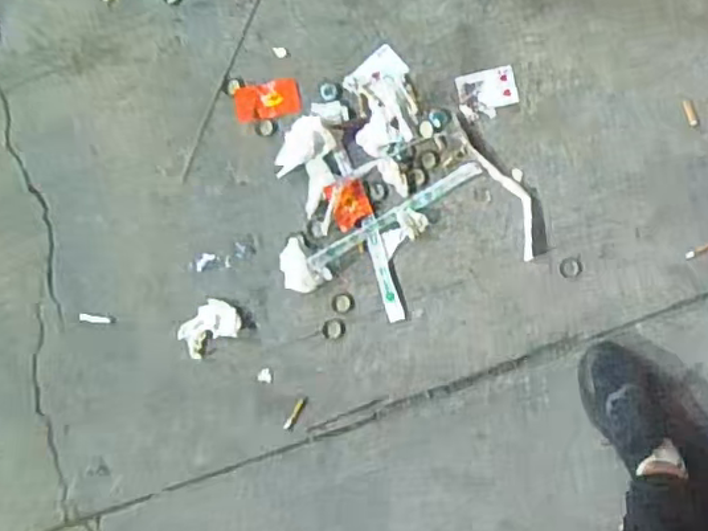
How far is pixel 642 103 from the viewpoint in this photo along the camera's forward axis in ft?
3.390

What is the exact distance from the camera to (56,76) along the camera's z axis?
1.270m

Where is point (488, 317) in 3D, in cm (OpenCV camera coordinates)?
(20.2, 7.5, 107.7)

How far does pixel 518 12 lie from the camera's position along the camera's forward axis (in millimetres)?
1091

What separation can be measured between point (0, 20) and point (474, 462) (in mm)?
1017

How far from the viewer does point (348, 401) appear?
3.676 feet

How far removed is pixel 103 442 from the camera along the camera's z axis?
121.5cm

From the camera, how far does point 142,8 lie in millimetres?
1226

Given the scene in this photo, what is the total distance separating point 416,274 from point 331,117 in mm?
271

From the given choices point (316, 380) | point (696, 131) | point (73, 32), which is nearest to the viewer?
point (696, 131)

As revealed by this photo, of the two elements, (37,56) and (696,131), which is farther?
(37,56)

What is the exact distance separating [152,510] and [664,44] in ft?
3.401

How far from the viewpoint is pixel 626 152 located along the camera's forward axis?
1036 mm

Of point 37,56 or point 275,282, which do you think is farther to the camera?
point 37,56

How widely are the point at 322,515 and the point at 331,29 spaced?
2.406 ft

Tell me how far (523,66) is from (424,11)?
7.02 inches

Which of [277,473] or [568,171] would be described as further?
[277,473]

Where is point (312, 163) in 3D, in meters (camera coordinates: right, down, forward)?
(-0.053, -0.154, 1.140)

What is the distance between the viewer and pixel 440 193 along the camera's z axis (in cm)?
109.6

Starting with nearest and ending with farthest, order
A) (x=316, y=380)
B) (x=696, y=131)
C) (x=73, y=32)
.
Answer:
1. (x=696, y=131)
2. (x=316, y=380)
3. (x=73, y=32)

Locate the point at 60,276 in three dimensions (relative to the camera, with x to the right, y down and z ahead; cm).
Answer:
(-43.0, 1.3, 124.8)

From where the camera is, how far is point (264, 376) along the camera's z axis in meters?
1.150

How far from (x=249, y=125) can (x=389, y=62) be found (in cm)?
23.3
